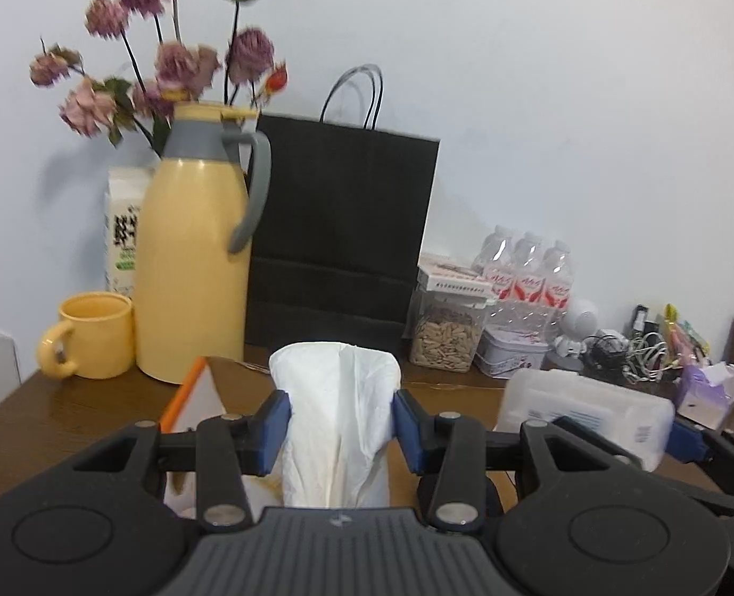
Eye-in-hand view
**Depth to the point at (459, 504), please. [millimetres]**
63 mm

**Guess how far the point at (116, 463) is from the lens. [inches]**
3.0 in

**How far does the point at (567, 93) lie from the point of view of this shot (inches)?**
23.6 in

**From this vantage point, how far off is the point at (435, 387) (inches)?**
15.2 in

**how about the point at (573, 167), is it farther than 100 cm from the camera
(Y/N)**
N

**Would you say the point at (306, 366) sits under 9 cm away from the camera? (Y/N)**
N

